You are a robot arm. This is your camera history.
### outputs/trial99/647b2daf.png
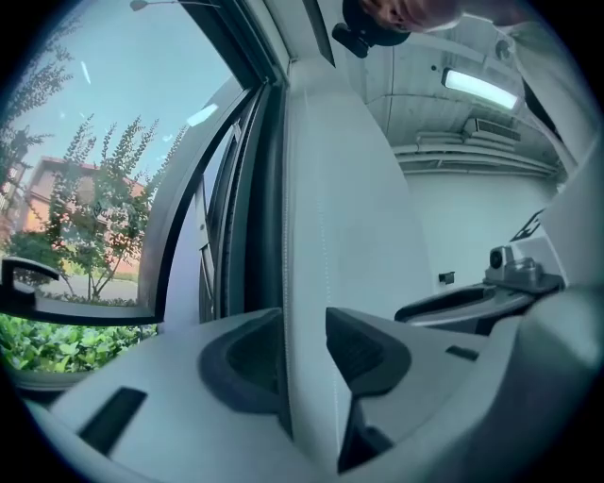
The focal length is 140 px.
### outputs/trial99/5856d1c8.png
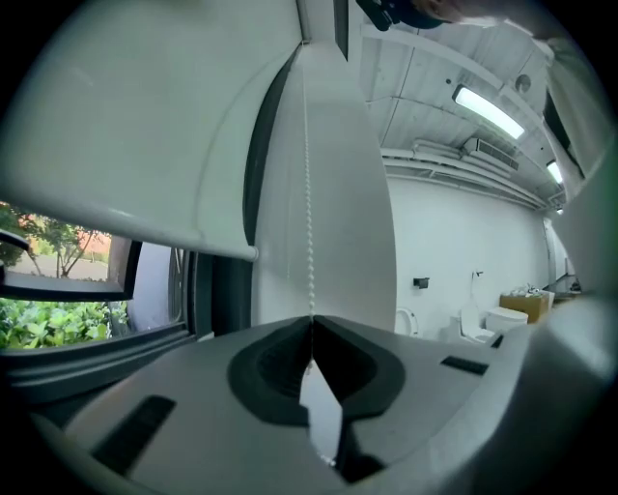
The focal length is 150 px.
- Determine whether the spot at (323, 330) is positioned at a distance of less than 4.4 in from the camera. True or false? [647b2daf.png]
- false
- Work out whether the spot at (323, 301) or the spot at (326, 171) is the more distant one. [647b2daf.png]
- That would be the spot at (326, 171).
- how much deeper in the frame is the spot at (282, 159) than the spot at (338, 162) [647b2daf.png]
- The spot at (282, 159) is farther by 1.6 in.
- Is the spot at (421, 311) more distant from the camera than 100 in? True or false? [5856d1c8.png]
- false
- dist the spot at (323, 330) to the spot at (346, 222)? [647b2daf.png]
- Roughly 6.7 in.
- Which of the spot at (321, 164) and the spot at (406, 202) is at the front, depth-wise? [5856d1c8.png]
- The spot at (321, 164) is the nearer one.
